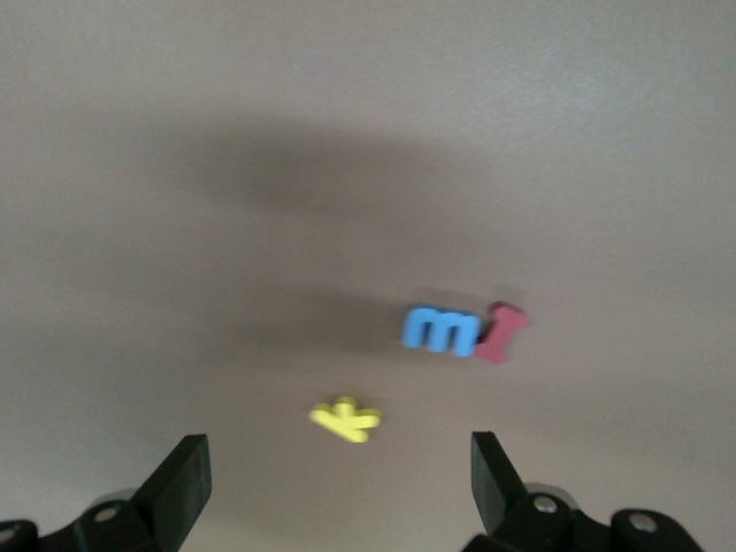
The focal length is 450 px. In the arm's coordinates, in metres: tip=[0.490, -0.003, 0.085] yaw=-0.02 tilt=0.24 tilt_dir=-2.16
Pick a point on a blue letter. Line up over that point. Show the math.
Blue letter: at (443, 321)
Where the gripper would land: (369, 339)
Gap right in the image ≈ 0.040 m
Gap up in the image ≈ 0.015 m
Image right, in the arm's axes = (cos(yaw), sin(yaw)) = (cos(-0.02), sin(-0.02)) = (1.000, -0.020)
Image up, in the arm's axes = (-sin(yaw), cos(yaw)) = (0.020, 1.000)
Move = gap right · image right + gap up · image up = 0.040 · (1.000, -0.020) + 0.015 · (0.020, 1.000) = (0.040, 0.014) m
New position = tip + move = (0.490, -0.003) + (0.040, 0.014) = (0.530, 0.011) m
Length of the move = √(0.040² + 0.014²) = 0.042 m
Lined up already (within 0.02 m)? 0.042 ≥ 0.02, so no
